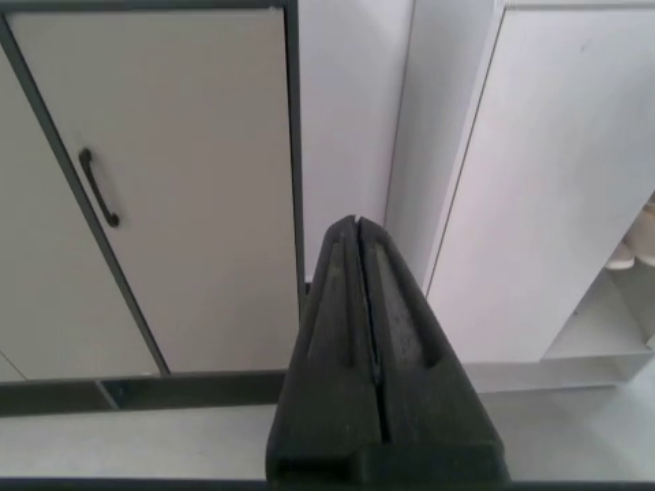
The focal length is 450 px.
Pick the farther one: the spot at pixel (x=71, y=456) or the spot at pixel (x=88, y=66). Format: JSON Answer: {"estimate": "spot at pixel (x=71, y=456)"}
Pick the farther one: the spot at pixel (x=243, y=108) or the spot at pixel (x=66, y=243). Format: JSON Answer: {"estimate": "spot at pixel (x=66, y=243)"}
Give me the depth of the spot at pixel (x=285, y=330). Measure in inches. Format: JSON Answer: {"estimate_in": 30.7}
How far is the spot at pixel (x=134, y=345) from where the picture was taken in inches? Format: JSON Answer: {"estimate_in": 30.4}
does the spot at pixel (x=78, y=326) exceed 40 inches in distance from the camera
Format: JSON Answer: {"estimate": false}
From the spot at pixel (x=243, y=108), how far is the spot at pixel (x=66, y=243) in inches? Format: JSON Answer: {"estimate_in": 12.7}
